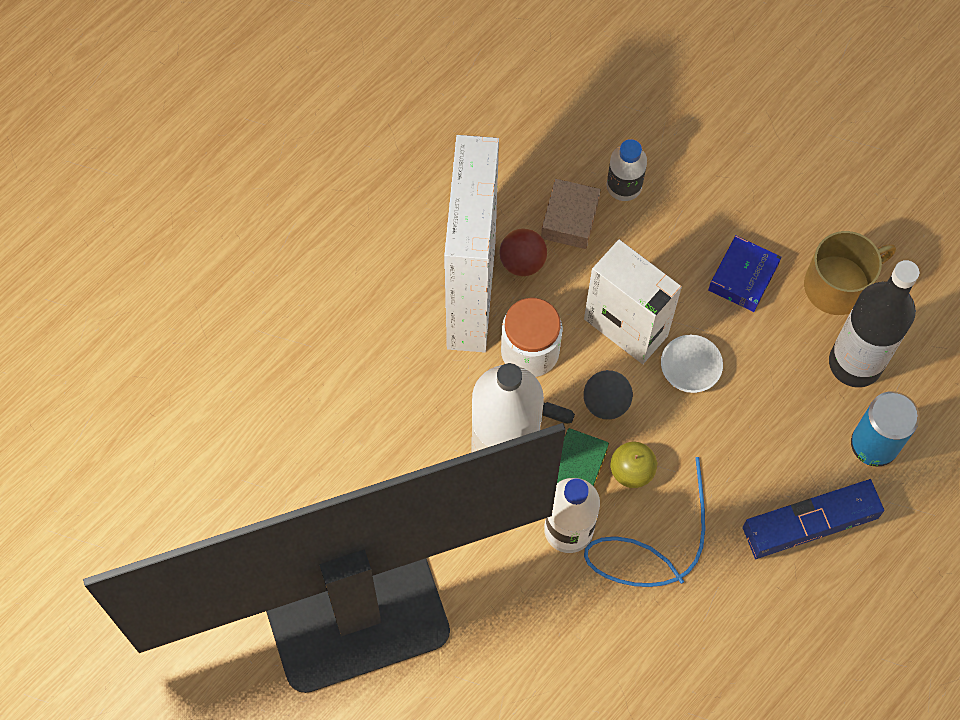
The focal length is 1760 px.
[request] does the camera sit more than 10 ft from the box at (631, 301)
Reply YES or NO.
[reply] NO
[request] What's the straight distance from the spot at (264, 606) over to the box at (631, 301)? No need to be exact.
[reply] 2 ft
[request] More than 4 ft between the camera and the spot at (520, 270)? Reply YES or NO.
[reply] YES
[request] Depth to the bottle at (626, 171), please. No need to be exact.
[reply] 8 ft
